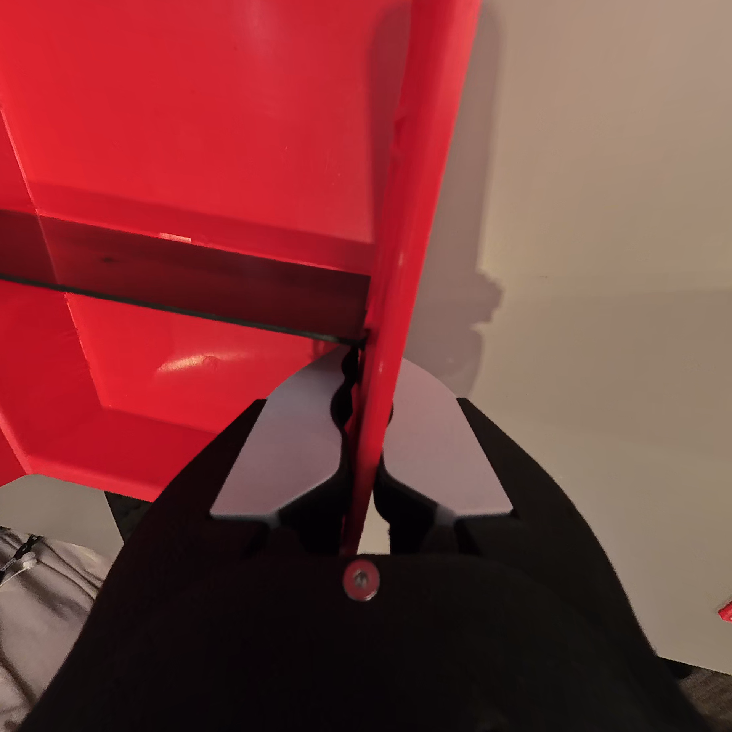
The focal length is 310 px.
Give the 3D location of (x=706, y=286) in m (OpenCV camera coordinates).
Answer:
(0.148, -0.035, 0.134)

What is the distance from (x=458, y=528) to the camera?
0.06 metres

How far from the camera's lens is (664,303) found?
0.457 ft

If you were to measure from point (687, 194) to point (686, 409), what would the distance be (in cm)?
10.7

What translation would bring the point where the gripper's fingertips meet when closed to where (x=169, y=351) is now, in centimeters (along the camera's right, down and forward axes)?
(-12.0, -0.2, 4.5)

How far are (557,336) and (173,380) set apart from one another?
0.743 ft

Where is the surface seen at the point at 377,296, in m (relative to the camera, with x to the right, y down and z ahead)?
(0.004, -0.023, 0.100)

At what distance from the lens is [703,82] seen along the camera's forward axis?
0.11 m

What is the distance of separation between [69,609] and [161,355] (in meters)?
0.46

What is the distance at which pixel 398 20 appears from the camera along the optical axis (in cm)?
10.8

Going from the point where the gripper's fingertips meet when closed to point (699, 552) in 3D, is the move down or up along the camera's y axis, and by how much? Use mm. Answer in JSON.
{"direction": "down", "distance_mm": 131}

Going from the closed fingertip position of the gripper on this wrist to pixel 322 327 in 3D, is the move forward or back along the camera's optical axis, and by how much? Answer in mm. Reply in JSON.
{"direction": "back", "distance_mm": 47}

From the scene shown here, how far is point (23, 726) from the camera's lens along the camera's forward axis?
40mm

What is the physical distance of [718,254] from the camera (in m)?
0.13

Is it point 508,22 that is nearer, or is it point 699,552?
point 508,22

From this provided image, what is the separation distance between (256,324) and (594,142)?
14.4cm

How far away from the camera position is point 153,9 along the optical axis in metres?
0.12

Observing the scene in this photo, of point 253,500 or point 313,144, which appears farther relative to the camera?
point 313,144

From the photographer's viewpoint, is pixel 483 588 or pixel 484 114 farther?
pixel 484 114

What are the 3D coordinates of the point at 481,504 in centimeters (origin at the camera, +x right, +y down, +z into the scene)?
(2.5, 3.0, 6.6)

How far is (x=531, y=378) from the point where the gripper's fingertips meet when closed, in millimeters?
94

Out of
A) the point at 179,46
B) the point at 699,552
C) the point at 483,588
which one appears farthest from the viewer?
the point at 699,552

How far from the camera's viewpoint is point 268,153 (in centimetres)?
13.1

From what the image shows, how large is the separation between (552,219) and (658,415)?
122 millimetres

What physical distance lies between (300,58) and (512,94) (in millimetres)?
81

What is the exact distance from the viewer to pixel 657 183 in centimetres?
12.0

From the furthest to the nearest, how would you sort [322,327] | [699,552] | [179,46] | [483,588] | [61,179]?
1. [699,552]
2. [61,179]
3. [179,46]
4. [322,327]
5. [483,588]
